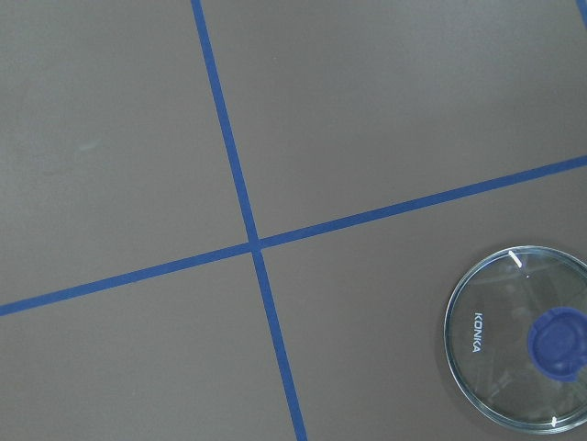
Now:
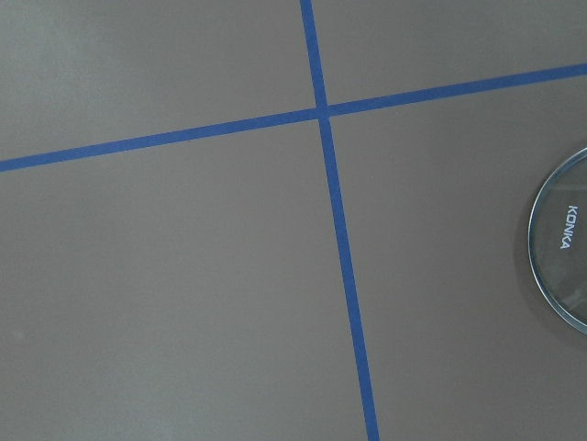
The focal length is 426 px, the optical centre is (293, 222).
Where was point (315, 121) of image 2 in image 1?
[249, 254]
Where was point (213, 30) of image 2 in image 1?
[151, 181]
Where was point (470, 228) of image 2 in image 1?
[394, 338]
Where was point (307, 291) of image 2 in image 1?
[254, 413]
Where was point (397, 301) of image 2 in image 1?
[337, 414]
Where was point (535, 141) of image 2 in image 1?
[440, 255]
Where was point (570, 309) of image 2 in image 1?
[491, 404]
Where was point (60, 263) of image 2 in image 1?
[18, 408]
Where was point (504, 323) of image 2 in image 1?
[435, 424]
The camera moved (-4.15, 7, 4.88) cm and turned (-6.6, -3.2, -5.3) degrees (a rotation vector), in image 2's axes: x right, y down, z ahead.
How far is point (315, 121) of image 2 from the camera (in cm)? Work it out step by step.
Match in image 1: (249, 254)
Lens distortion: small
Corrected for the turn = (249, 254) rotated by (6.6, 3.2, 5.3) degrees = (272, 202)
Parallax in y = 202 - 121 = 81 px
Pixels from centre = 202 - 222 = -20 px
Depth = (focal length * move down - pixels from centre * move ahead) / parallax = (426 * 7 - (-20) * 4.88) / 81 = (2982 - (-97.6)) / 81 = 3079.6 / 81 = 38.0 cm
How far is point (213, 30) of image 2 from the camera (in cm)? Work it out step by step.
Match in image 1: (151, 181)
Lens distortion: small
Corrected for the turn = (151, 181) rotated by (6.6, 3.2, 5.3) degrees = (181, 120)
Parallax in y = 120 - 30 = 90 px
Pixels from centre = 120 - 222 = -102 px
Depth = (focal length * move down - pixels from centre * move ahead) / parallax = (426 * 7 - (-102) * 4.88) / 90 = (2982 - (-497.76)) / 90 = 3479.76 / 90 = 38.7 cm
